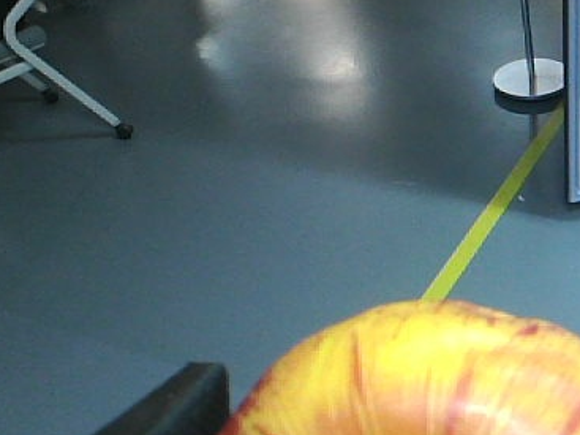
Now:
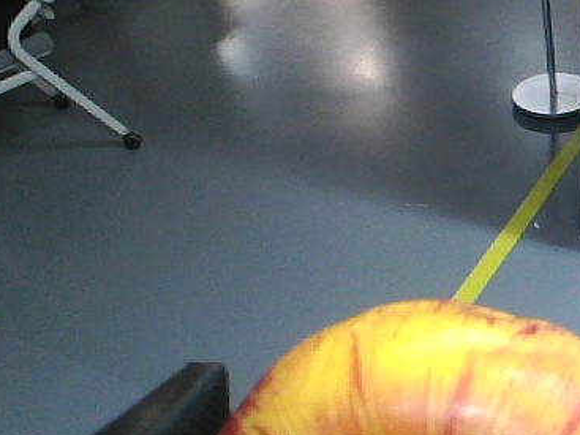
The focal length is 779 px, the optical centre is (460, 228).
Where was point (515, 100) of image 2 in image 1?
[496, 84]
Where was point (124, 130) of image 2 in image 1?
[115, 121]
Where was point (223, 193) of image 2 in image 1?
[216, 178]
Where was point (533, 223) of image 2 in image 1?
[517, 197]
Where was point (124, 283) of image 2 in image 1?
[125, 264]
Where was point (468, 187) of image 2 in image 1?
[454, 165]
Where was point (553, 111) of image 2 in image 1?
[532, 93]
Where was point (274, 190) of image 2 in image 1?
[266, 174]
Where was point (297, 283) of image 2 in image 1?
[294, 258]
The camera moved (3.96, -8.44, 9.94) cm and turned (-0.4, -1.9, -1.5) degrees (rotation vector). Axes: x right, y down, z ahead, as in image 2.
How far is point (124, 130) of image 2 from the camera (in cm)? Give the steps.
Match in image 1: (115, 121)
Lens distortion: small
Without the rotation = (115, 121) rotated by (0.4, 1.9, 1.5) degrees = (148, 108)
Disparity in x = 148 − 124 = 24 px
Pixels from centre = 148 − 460 = -312 px
Depth = (focal length × move right − pixels from centre × move ahead) / disparity = (779 × 3.96 − (-312) × 9.94) / 24 = (3084.84 − (-3101.28)) / 24 = 6186.12 / 24 = 257.8 cm
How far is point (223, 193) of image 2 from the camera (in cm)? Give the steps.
Match in image 1: (216, 178)
Lens distortion: small
Without the rotation = (216, 178) rotated by (0.4, 1.9, 1.5) degrees = (245, 167)
Disparity in y = 167 − 193 = -26 px
Pixels from centre = 167 − 228 = -61 px
Depth = (focal length × move down − pixels from centre × move ahead) / disparity = (779 × (-8.44) − (-61) × 9.94) / (-26) = (-6574.76 − (-606.34)) / (-26) = -5968.42 / (-26) = 229.6 cm
